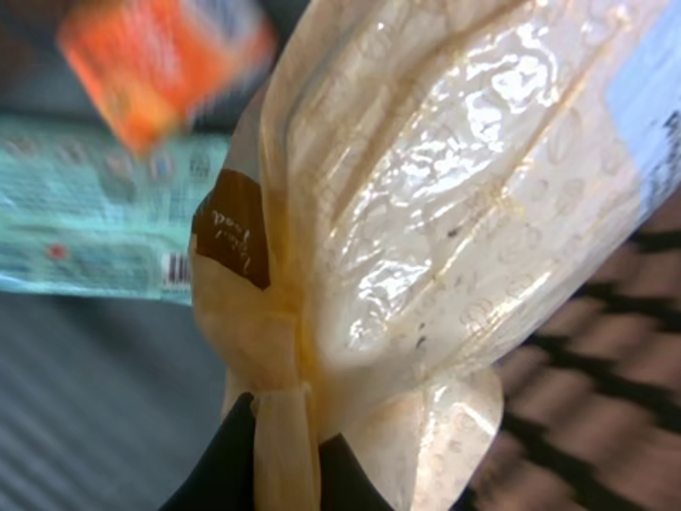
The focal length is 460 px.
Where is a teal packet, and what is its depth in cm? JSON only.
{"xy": [78, 213], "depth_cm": 19.4}
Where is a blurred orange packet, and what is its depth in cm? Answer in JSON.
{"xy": [163, 57], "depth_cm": 18.7}
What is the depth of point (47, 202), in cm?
19.0
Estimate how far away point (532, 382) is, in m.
0.18
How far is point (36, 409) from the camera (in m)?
0.23
